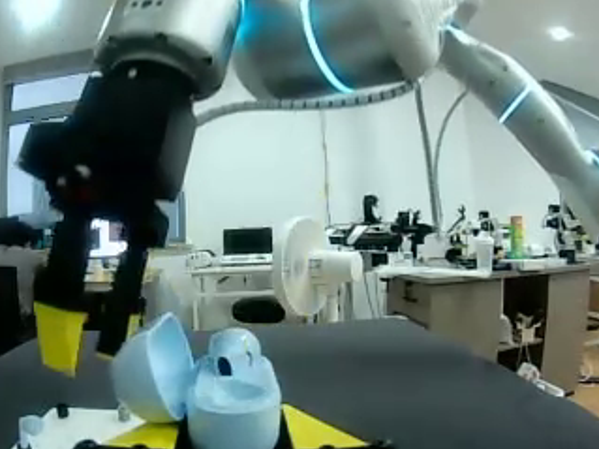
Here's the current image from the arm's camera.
Depth of the surface at <447, 391> from the viewer? Measure in centimetres. Just the number.
36
What distance is there between the case at <218, 406> and the surface at <436, 109>? Measure in centimetres. Just the number.
320
What is the depth value of the case at <218, 406>? Measure in centimetres. Just the number.
9
Tell me how far into the scene the surface at <246, 232> sits, measured from the camera. Measure in centimetres. Just the number.
243
In this image, which is closer: the surface at <17, 277> or the surface at <136, 290>?
surface at <136, 290>
quick q: the surface at <449, 145> under 400 centimetres from the cam? Answer yes or no.
yes
what is distance of the surface at <436, 109> to the camera
Measure in centimetres. Just the number.
293
Where along the depth axis is the surface at <453, 158>, counting from the camera? Measure in centimetres. Just the number.
296
